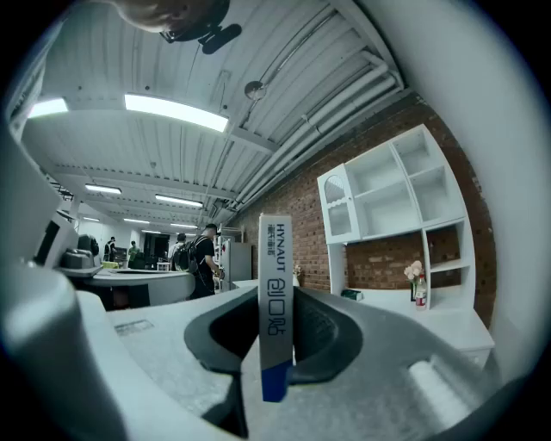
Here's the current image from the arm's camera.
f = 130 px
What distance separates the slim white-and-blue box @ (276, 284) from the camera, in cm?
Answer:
about 8.7 centimetres
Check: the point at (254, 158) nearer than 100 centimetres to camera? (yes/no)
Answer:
no
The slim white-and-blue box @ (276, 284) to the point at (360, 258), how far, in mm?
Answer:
about 1319 millimetres
